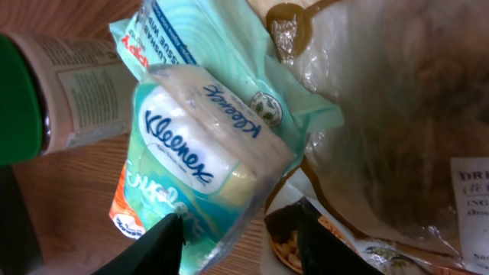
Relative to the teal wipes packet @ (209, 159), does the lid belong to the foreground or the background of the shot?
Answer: The background.
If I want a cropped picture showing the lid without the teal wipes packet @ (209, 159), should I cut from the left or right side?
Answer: Right.
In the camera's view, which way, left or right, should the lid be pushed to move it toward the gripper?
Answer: Right.
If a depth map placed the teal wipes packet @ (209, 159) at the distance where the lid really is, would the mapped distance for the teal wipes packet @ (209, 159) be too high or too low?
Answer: Too high.
